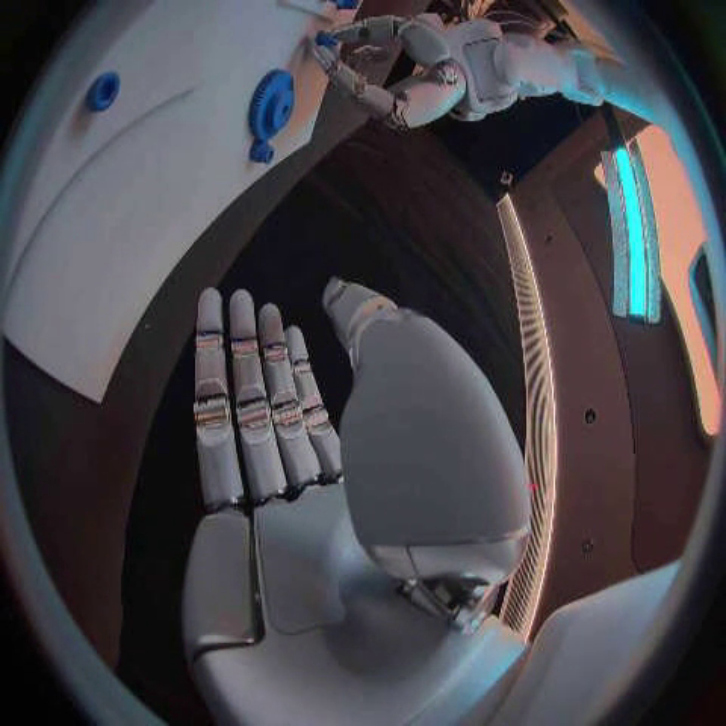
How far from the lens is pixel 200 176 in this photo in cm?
10.8

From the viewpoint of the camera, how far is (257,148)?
0.146 m

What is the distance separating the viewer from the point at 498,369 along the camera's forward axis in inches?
48.01

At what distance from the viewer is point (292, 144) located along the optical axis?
21.9cm

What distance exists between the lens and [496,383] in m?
1.180
